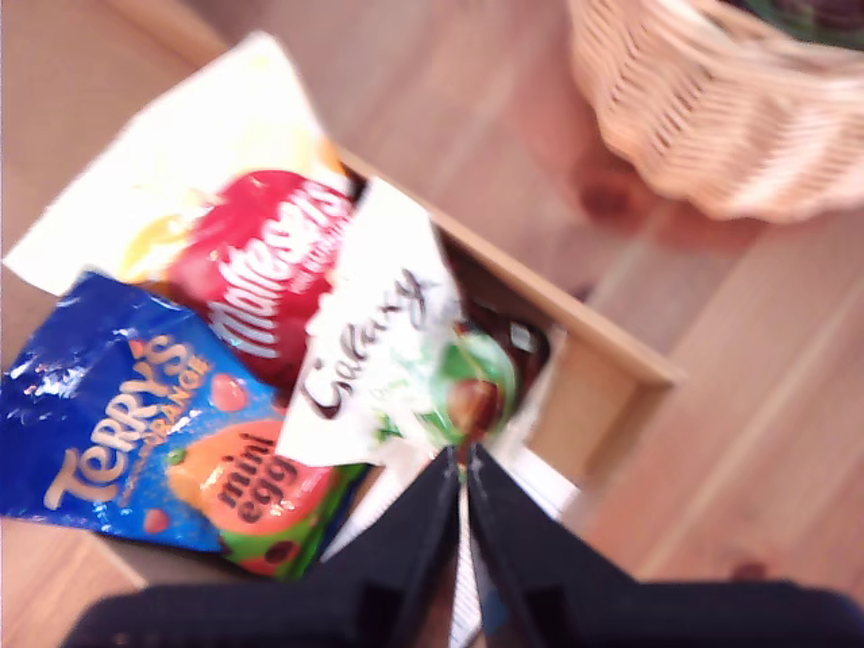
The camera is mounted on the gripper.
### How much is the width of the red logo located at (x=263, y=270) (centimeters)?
5.7 centimeters

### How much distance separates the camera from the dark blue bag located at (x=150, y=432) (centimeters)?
26.1 centimeters

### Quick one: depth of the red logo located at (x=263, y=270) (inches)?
10.0 inches

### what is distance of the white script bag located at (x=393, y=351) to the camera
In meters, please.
0.247 meters

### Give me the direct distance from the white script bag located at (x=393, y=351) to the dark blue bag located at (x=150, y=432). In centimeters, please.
11.1 centimeters

